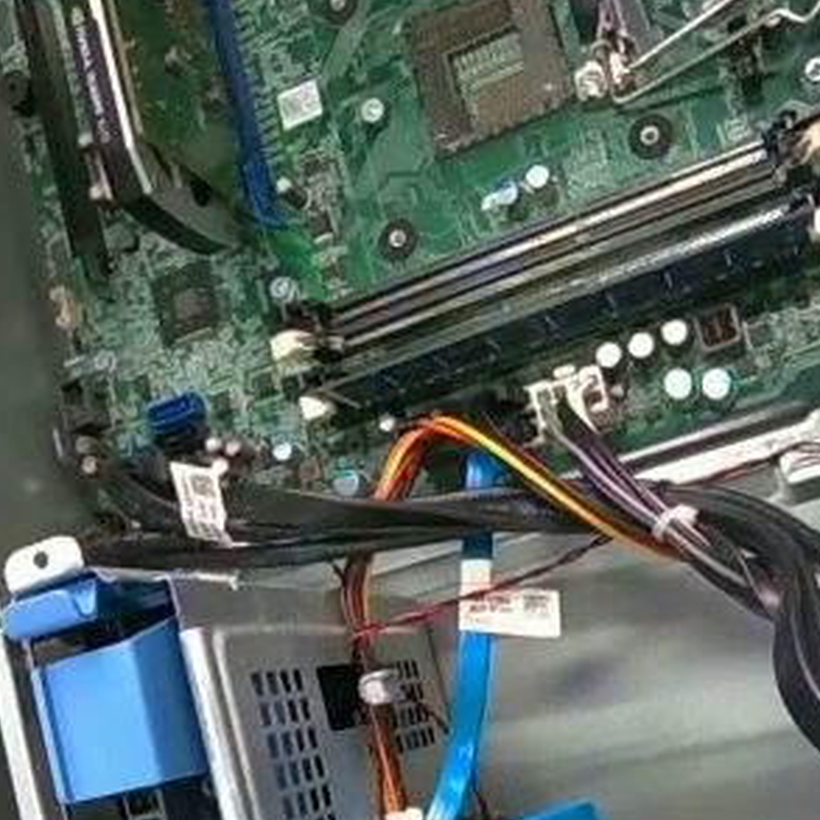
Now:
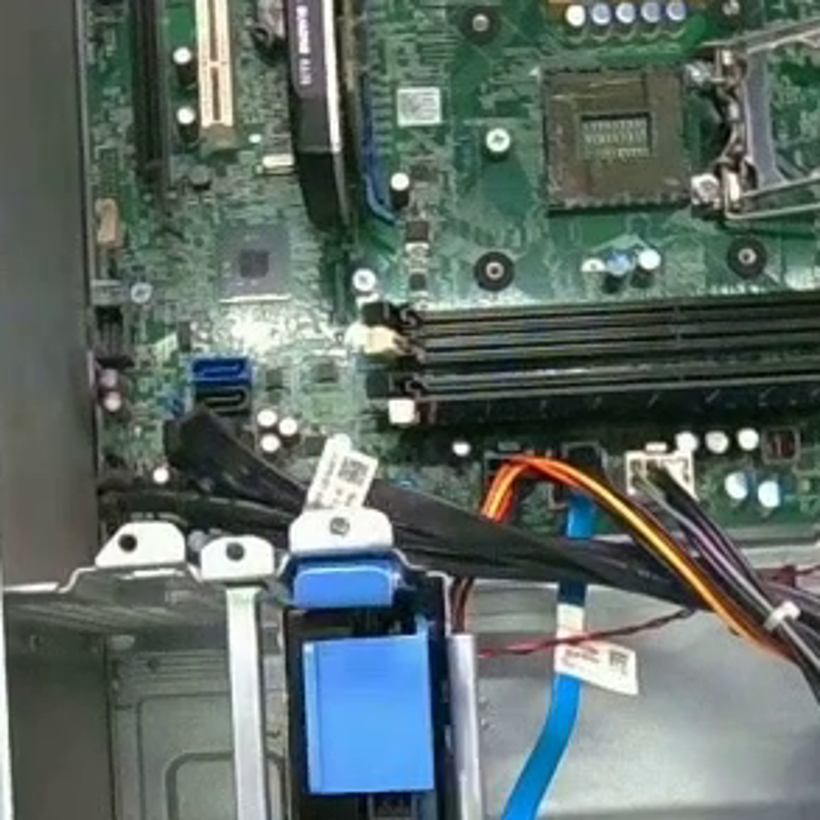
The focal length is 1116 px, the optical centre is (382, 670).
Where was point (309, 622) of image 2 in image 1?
[42, 649]
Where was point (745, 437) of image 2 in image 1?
[671, 331]
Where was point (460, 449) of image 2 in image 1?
[385, 425]
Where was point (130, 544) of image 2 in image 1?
out of view
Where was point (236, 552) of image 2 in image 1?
out of view
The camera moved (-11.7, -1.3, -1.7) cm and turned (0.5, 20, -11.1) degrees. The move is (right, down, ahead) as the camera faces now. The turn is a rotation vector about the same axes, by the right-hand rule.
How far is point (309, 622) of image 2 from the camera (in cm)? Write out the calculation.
Match in image 1: (42, 649)
Lens distortion: small
Without the rotation = (42, 649) rotated by (-0.5, -20, 11.1) degrees = (-441, 535)
Parallax in x = -441 - 309 = -750 px
Pixels from centre = -441 - 382 = -823 px
Depth = (focal length * move right - pixels from centre * move ahead) / parallax = (1116 * (-11.7) - (-823) * (-1.7)) / (-750) = (-13057.2 - 1399.1) / (-750) = -14456.3 / (-750) = 19.3 cm
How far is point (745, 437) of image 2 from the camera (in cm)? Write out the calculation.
Match in image 1: (671, 331)
Lens distortion: small
Without the rotation = (671, 331) rotated by (-0.5, -20, 11.1) degrees = (333, 376)
Parallax in x = 333 - 745 = -412 px
Pixels from centre = 333 - 382 = -49 px
Depth = (focal length * move right - pixels from centre * move ahead) / parallax = (1116 * (-11.7) - (-49) * (-1.7)) / (-412) = (-13057.2 - 83.3) / (-412) = -13140.5 / (-412) = 31.9 cm
